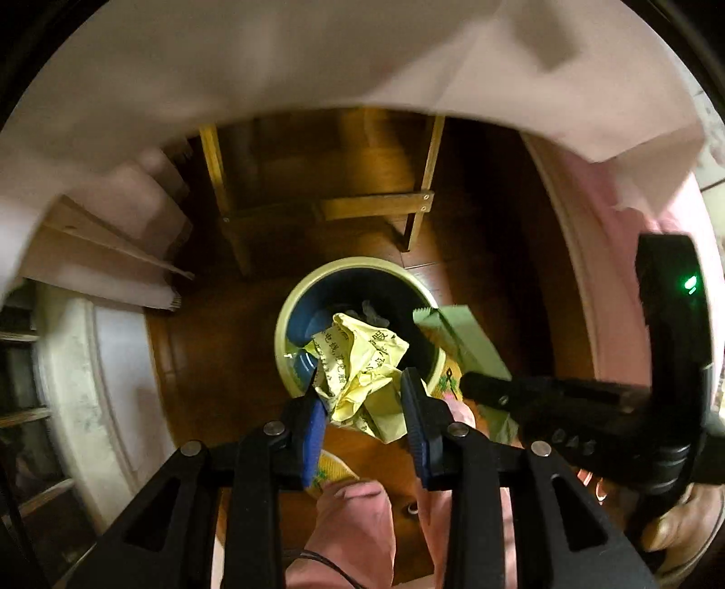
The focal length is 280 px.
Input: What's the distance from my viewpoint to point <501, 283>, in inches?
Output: Roughly 27.4 in.
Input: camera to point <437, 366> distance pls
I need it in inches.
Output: Roughly 14.9 in.
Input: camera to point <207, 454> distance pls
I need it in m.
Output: Roughly 0.065 m.
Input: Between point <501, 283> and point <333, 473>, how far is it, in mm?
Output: Roughly 641 mm.
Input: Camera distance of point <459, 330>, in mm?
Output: Roughly 180 mm.
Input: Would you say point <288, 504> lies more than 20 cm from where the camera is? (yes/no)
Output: Yes.
